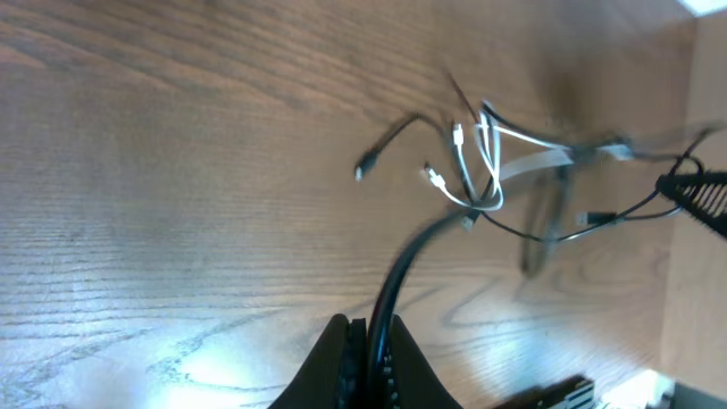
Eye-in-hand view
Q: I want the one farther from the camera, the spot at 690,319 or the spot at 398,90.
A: The spot at 690,319
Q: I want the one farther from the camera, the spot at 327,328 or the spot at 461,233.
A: The spot at 461,233
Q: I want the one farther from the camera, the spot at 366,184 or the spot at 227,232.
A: The spot at 366,184
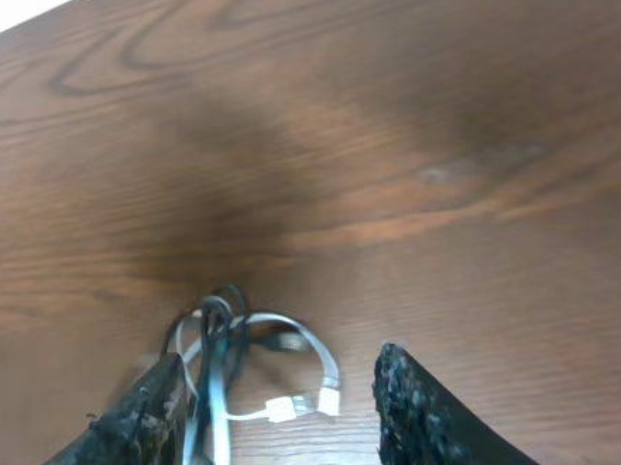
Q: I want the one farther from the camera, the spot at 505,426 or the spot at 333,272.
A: The spot at 333,272
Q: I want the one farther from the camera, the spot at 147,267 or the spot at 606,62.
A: The spot at 147,267
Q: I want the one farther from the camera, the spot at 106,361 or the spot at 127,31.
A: The spot at 127,31
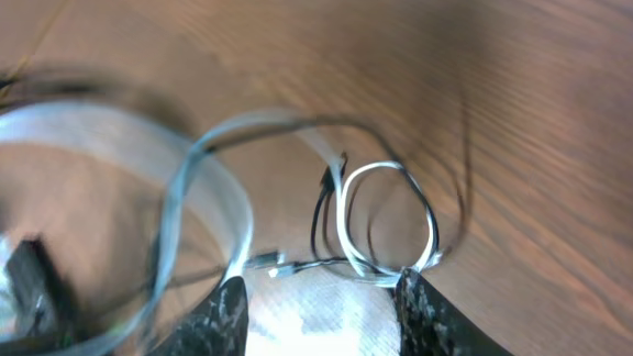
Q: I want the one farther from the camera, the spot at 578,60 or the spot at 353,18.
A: The spot at 353,18
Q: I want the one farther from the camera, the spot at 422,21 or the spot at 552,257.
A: The spot at 422,21
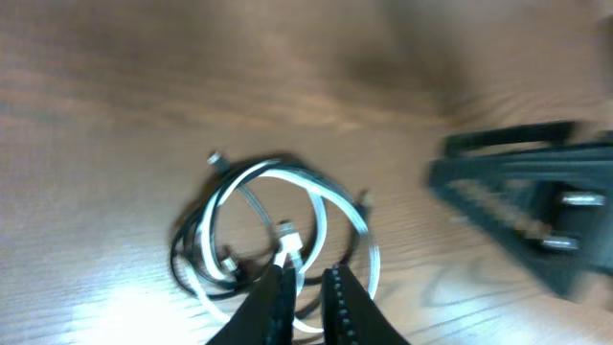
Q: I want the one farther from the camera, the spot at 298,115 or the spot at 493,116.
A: The spot at 493,116
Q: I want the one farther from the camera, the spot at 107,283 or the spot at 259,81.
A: The spot at 259,81
